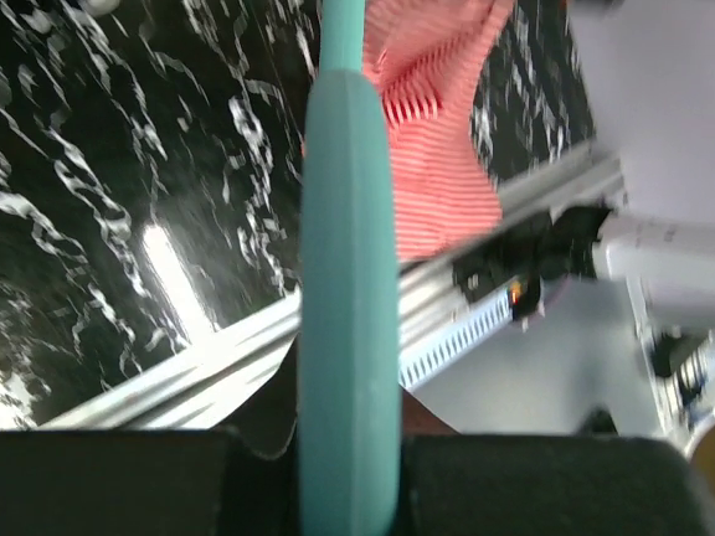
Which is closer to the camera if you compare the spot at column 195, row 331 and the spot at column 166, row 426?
spot at column 166, row 426

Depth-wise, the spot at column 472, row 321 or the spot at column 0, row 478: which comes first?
spot at column 0, row 478

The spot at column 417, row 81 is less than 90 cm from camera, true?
yes

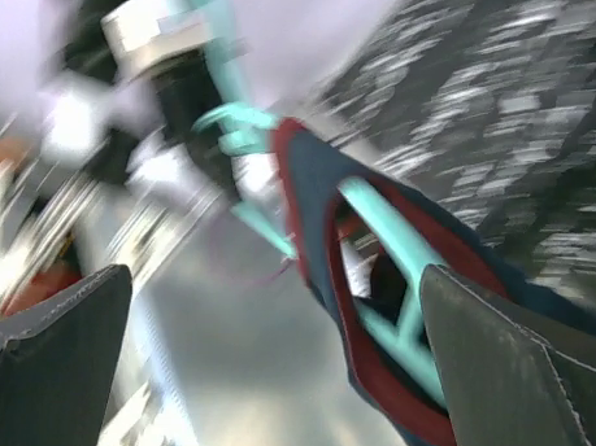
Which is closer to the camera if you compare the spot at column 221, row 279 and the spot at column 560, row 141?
spot at column 560, row 141

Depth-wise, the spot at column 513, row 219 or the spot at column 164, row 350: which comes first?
spot at column 513, row 219

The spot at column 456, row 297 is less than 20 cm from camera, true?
yes

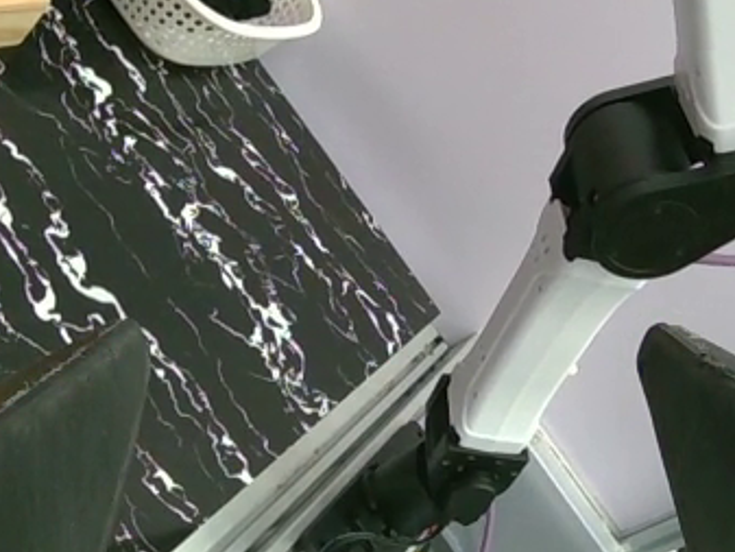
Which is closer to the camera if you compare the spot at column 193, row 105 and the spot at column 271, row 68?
spot at column 193, row 105

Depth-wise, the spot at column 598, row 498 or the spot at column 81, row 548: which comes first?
spot at column 81, row 548

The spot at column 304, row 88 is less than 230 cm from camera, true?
yes

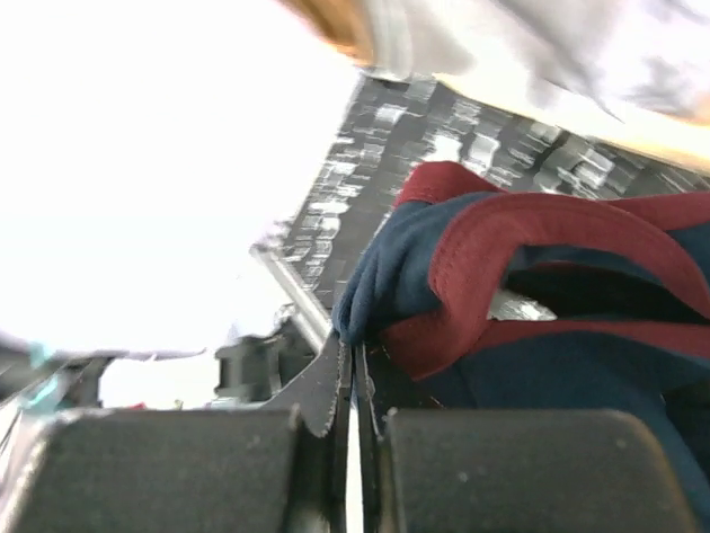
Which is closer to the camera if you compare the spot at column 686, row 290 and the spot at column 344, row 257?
spot at column 686, row 290

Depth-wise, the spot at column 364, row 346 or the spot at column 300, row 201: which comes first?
spot at column 364, row 346

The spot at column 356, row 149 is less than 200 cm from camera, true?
yes

